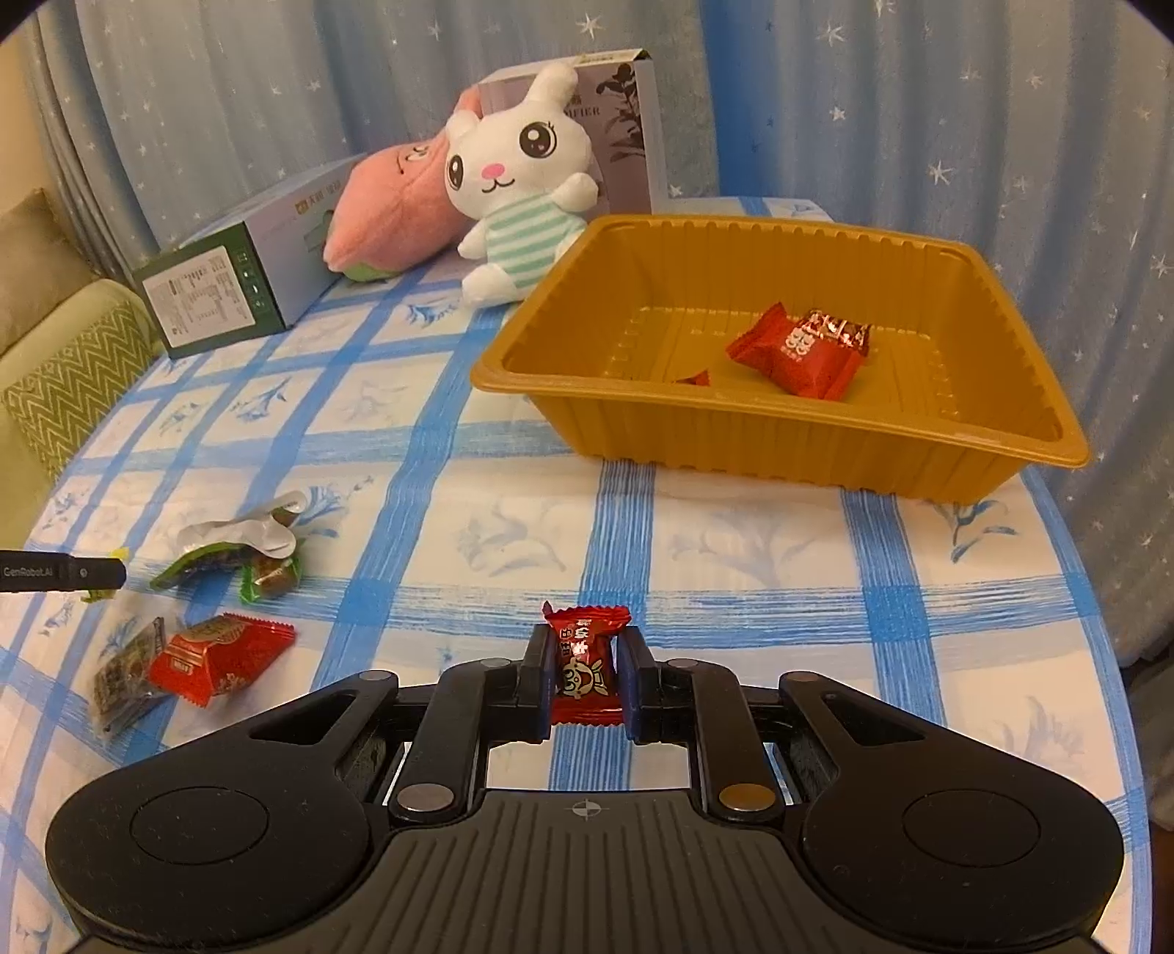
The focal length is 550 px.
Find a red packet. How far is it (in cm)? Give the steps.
Pixel: (588, 693)
Opposite edges: (583, 724), (587, 607)
Size in pixels = √((587 - 583)² + (724 - 607)²) = 117 px
Actual size ≈ 2.9 cm
Distance = focal length · actual size / size in pixels = 550 · 2.9 / 117 = 13.6 cm
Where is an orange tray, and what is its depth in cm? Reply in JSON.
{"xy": [955, 398], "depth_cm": 27.2}
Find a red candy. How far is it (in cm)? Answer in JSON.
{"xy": [813, 356], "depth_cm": 27.4}
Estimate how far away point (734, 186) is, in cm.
56.9
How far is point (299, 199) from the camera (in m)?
0.457
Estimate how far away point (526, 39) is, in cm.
50.5
